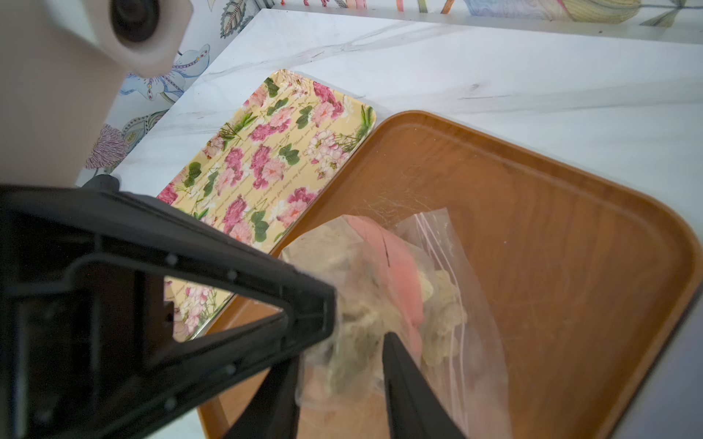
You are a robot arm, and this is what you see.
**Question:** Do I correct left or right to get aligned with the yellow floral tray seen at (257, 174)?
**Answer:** Left

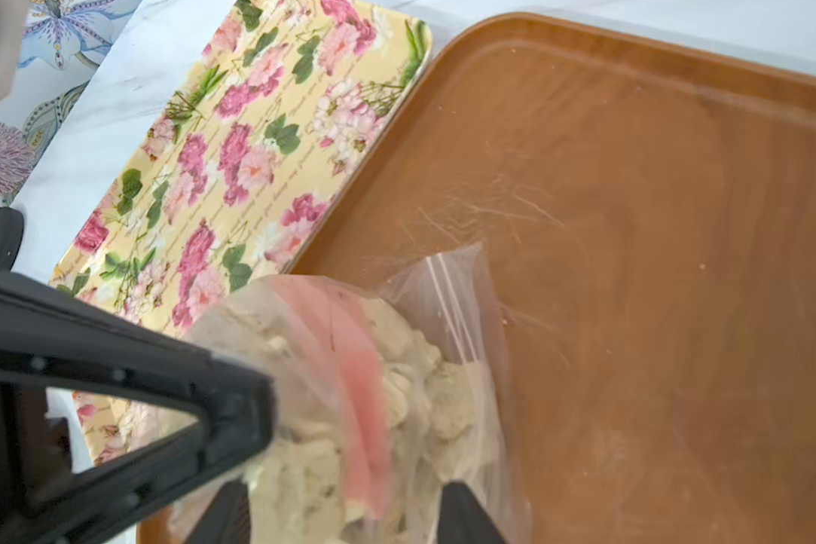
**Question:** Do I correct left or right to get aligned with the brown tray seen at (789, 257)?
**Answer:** Right

